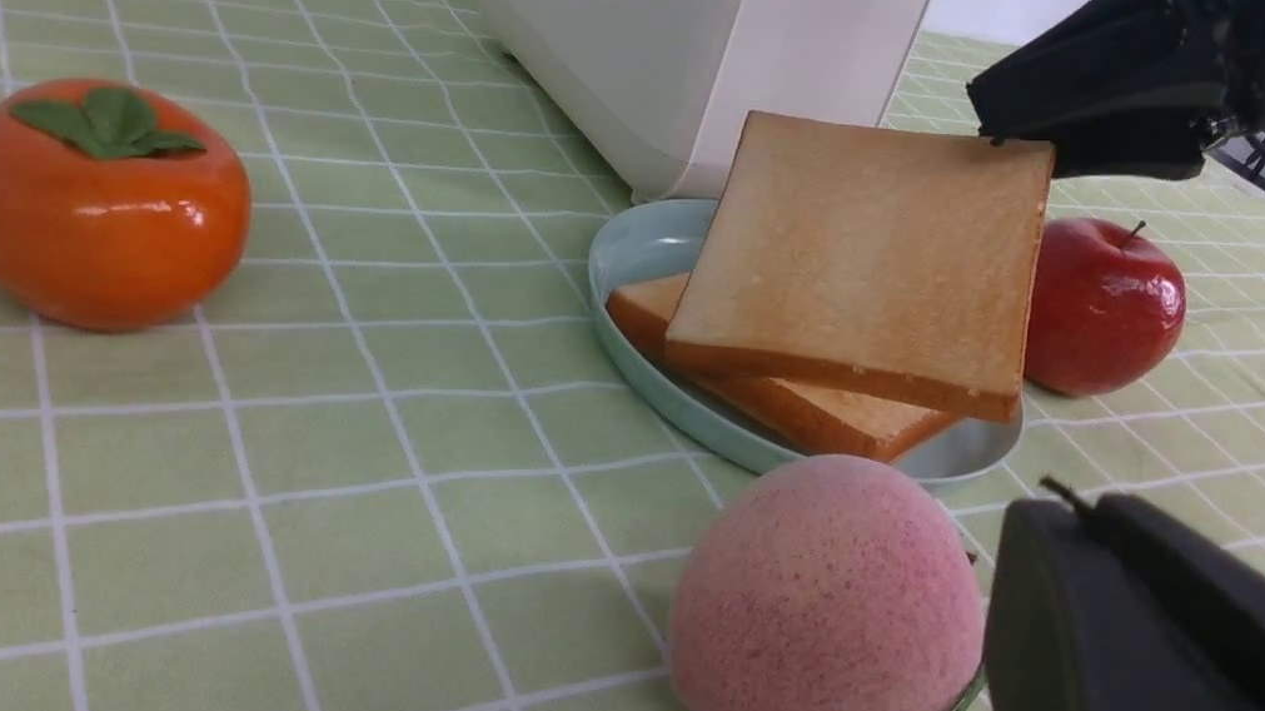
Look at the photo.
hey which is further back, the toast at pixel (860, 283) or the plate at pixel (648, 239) I think the plate.
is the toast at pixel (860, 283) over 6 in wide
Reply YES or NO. NO
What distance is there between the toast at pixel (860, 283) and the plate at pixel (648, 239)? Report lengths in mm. roughly 133 mm
